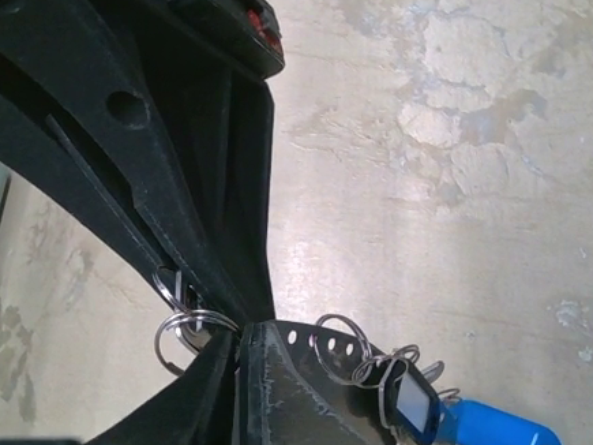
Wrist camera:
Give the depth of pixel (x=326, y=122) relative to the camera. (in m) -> 0.380 m
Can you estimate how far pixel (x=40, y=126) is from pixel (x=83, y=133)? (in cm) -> 1.0 cm
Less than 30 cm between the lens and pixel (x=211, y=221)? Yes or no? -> Yes
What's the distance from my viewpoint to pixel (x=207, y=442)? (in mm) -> 80 mm
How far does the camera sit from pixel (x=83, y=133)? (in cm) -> 13.2 cm
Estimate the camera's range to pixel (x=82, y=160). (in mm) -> 132 mm
